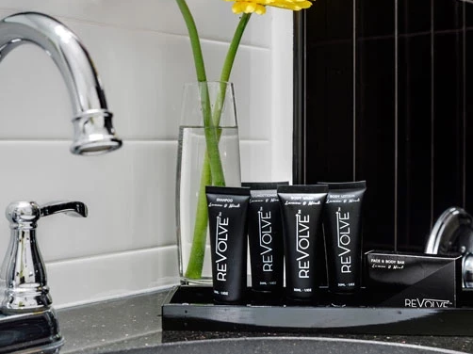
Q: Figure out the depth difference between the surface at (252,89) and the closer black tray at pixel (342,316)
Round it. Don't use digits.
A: Twenty-nine centimetres.
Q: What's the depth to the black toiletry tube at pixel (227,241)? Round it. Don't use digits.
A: One hundred two centimetres.
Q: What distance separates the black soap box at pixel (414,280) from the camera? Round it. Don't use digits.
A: One hundred centimetres.
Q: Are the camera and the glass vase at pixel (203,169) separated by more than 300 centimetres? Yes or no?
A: No.
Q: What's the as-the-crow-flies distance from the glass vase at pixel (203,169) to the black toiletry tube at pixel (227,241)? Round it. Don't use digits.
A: Eleven centimetres.
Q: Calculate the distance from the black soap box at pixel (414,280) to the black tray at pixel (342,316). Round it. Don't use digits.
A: Seven centimetres.
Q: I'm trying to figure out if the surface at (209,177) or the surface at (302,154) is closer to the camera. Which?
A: The surface at (209,177).
